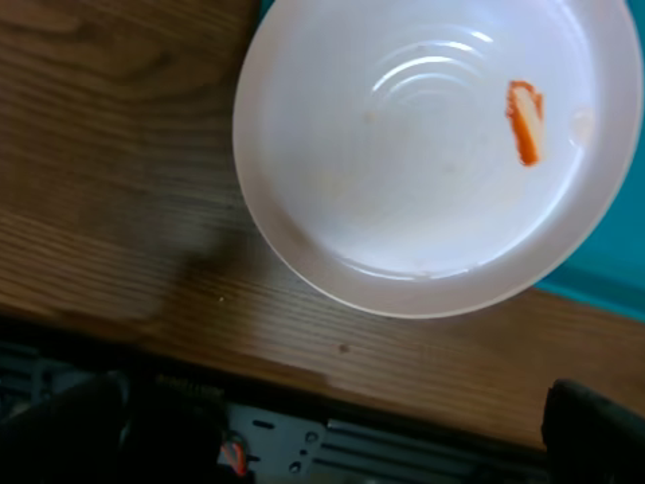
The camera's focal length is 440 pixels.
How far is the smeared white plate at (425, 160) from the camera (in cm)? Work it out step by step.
True size: about 18.6 cm
Edges: (234, 159), (632, 159)
Size in pixels = 632 - 234 = 398 px
Distance from the camera = focal length * true size / size in pixels = 440 * 18.6 / 398 = 20.6 cm
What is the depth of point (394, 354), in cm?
29.2
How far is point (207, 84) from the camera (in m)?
0.210
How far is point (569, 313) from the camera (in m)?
0.274
